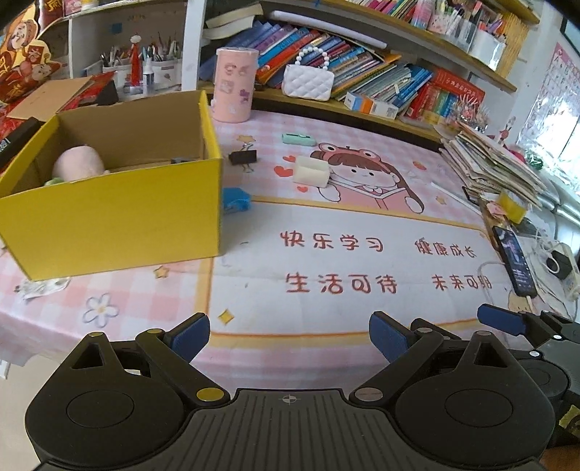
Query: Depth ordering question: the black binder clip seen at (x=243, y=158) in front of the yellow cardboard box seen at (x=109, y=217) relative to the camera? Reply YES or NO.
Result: NO
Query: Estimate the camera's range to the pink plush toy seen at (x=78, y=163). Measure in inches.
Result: 9.9 inches
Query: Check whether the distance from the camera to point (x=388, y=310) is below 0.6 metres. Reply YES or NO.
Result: YES
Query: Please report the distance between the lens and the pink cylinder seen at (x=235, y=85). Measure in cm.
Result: 47.3 centimetres
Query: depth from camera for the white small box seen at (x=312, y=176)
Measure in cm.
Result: 40.6 centimetres
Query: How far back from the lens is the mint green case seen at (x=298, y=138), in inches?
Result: 20.0 inches
